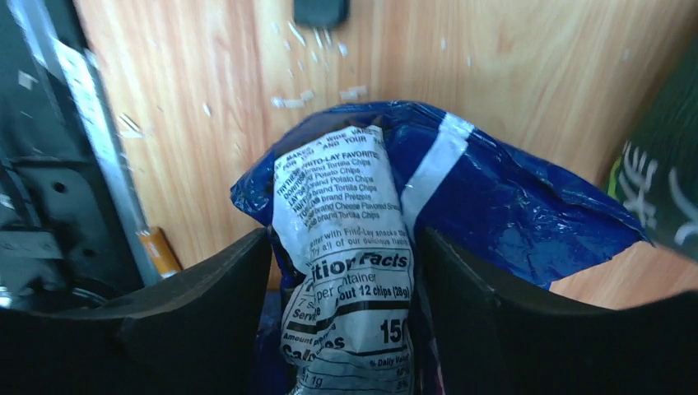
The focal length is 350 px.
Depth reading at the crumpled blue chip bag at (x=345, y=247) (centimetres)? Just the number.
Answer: 10.9
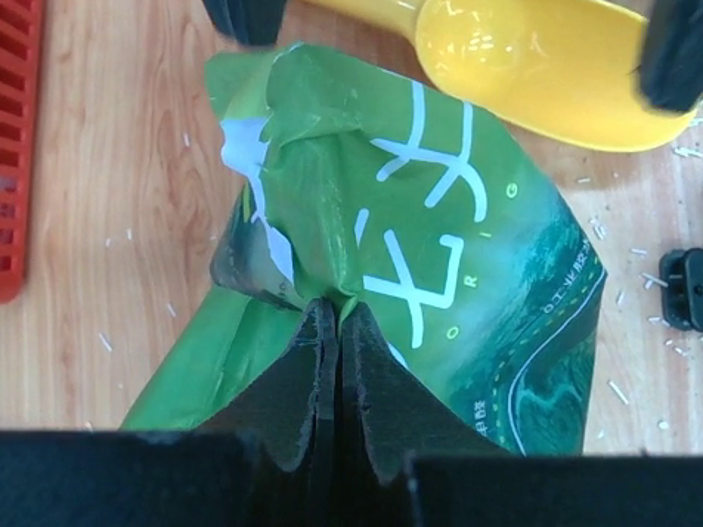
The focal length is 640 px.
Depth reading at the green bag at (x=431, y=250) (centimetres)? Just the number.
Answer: 15.9
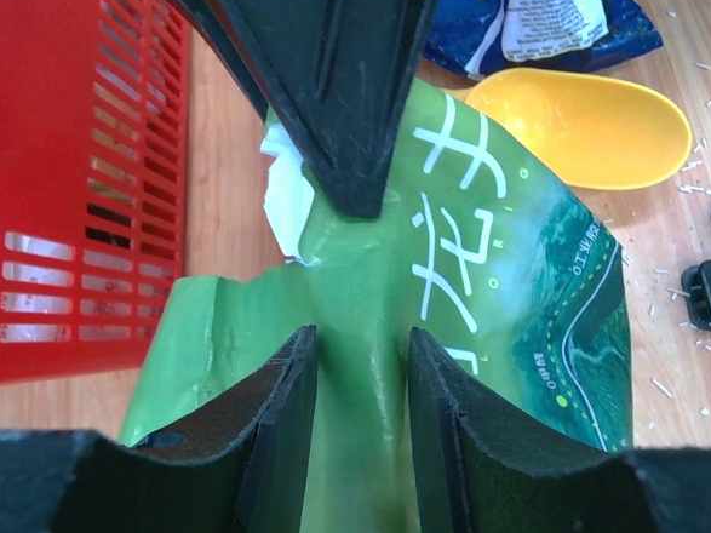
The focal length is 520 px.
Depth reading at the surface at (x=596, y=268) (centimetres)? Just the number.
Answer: 20.8
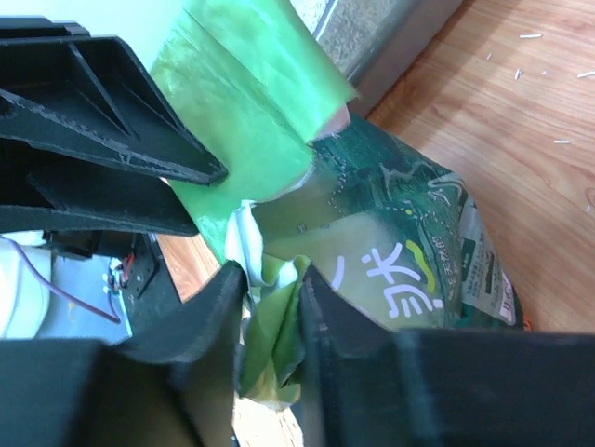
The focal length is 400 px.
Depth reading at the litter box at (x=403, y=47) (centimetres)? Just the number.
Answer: 30.9
